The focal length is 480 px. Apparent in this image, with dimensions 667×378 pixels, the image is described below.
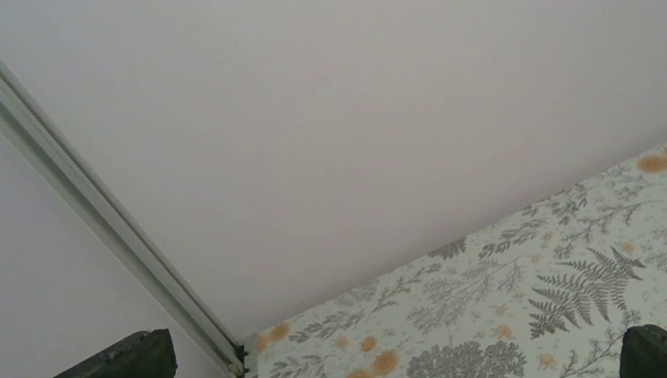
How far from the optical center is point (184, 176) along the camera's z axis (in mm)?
574

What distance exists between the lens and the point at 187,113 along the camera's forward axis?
542 mm

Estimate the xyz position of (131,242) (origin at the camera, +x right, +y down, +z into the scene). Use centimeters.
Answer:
(-23.2, 6.2, 57.9)

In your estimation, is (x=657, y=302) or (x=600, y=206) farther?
(x=600, y=206)

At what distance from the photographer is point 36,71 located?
1.642 feet

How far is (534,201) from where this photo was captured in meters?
0.666

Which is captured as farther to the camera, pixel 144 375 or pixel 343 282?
pixel 343 282

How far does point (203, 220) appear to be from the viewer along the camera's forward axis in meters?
0.604

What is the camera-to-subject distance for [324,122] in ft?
1.867

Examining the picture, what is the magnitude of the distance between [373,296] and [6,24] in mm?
499

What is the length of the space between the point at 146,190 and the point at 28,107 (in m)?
0.141

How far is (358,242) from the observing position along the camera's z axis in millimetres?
653

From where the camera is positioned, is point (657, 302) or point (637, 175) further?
point (637, 175)

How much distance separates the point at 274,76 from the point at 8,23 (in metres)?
0.249

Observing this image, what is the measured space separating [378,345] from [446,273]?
13.1 cm

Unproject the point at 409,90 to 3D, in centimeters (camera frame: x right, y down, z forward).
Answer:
(9.2, -11.8, 56.6)

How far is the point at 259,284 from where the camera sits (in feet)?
2.167
